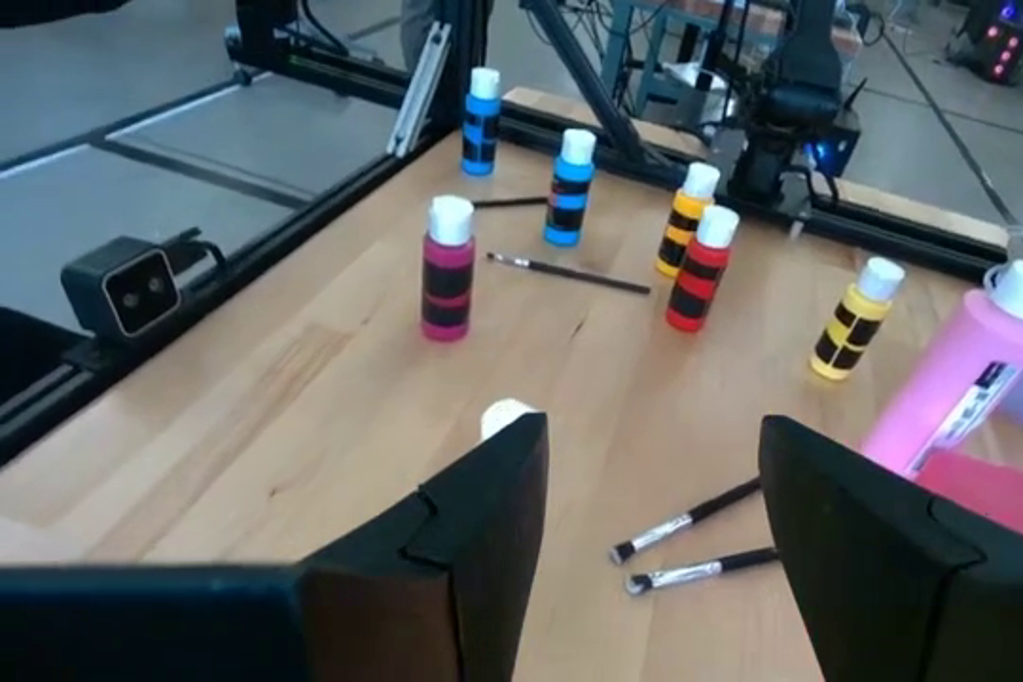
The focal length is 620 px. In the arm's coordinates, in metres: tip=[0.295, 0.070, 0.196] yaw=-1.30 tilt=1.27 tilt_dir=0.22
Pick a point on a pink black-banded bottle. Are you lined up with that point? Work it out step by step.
Pink black-banded bottle: pixel (448, 266)
Going straight down, the gripper lands: below the image
Gap right in the image ~ -0.087 m
Gap up in the image ~ 0.264 m
Image right, in the arm's axes = (cos(yaw), sin(yaw)) = (cos(-1.30), sin(-1.30)) = (0.267, -0.964)
Image up, in the arm's axes = (-sin(yaw), cos(yaw)) = (0.964, 0.267)
Move = gap right * image right + gap up * image up = -0.087 * (0.267, -0.964) + 0.264 * (0.964, 0.267) = (0.231, 0.154) m
Goal = tip + move = (0.295, 0.070) + (0.231, 0.154) = (0.526, 0.224) m
Length of the move = sqrt(0.231**2 + 0.154**2) = 0.278 m
Lined up (within 0.02 m)? 0.278 >= 0.02, so no
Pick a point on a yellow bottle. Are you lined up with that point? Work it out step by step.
Yellow bottle: pixel (864, 304)
Going straight down, the gripper lands: below the image
Gap right in the image ~ 0.206 m
Gap up in the image ~ 0.291 m
Image right, in the arm's axes = (cos(yaw), sin(yaw)) = (cos(-1.30), sin(-1.30)) = (0.267, -0.964)
Image up, in the arm's axes = (-sin(yaw), cos(yaw)) = (0.964, 0.267)
Move = gap right * image right + gap up * image up = 0.206 * (0.267, -0.964) + 0.291 * (0.964, 0.267) = (0.336, -0.121) m
Goal = tip + move = (0.295, 0.070) + (0.336, -0.121) = (0.631, -0.051) m
Length of the move = sqrt(0.336**2 + (-0.121)**2) = 0.357 m
Lined up (within 0.02 m)? 0.357 >= 0.02, so no
